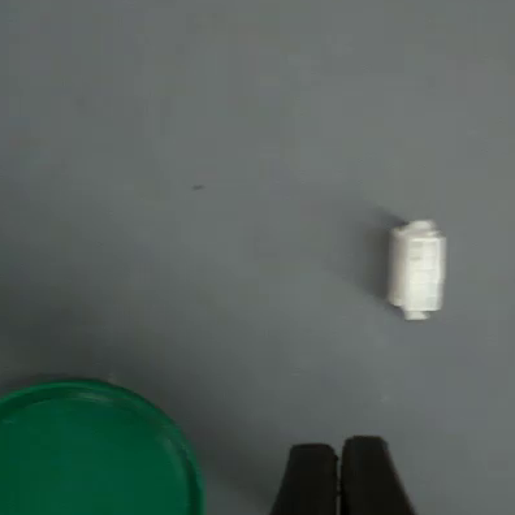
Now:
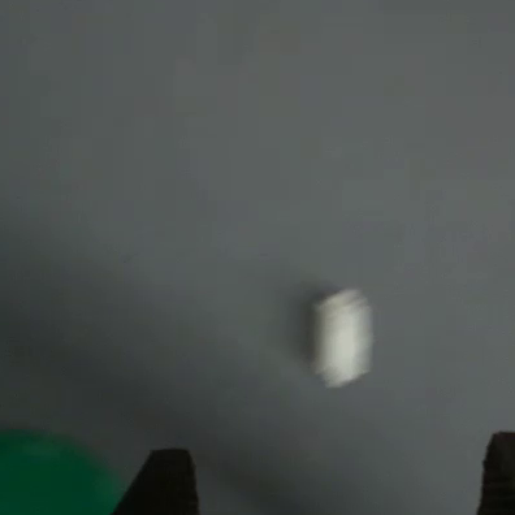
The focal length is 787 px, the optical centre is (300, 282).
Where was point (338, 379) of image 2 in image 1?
[418, 311]
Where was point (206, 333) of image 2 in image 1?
[273, 265]
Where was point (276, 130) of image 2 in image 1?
[347, 43]
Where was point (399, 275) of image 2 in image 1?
[481, 201]
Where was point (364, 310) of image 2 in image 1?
[442, 239]
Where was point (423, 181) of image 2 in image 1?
[507, 97]
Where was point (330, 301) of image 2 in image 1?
[411, 227]
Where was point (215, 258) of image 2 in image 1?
[282, 184]
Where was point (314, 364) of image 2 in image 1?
[388, 298]
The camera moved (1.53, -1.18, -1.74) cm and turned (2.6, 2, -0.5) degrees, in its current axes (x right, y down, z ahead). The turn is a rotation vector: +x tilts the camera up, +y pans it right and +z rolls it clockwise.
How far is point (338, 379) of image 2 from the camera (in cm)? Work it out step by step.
Same point in image 1: (418, 311)
Lens distortion: small
Corrected for the turn = (418, 311) rotated by (-2.6, -2, 0.5) degrees = (390, 348)
Parallax in x = 390 - 338 = 52 px
Pixels from centre = 390 - 300 = 90 px
Depth = (focal length * move right - pixels from centre * move ahead) / parallax = (787 * 1.53 - 90 * (-1.74)) / 52 = (1204.11 - (-156.6)) / 52 = 1360.71 / 52 = 26.2 cm
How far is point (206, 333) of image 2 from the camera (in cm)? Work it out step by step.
Same point in image 1: (273, 265)
Lens distortion: small
Corrected for the turn = (273, 265) rotated by (-2.6, -2, 0.5) degrees = (245, 300)
Parallax in x = 245 - 206 = 39 px
Pixels from centre = 245 - 300 = -55 px
Depth = (focal length * move right - pixels from centre * move ahead) / parallax = (787 * 1.53 - (-55) * (-1.74)) / 39 = (1204.11 - 95.7) / 39 = 1108.41 / 39 = 28.4 cm
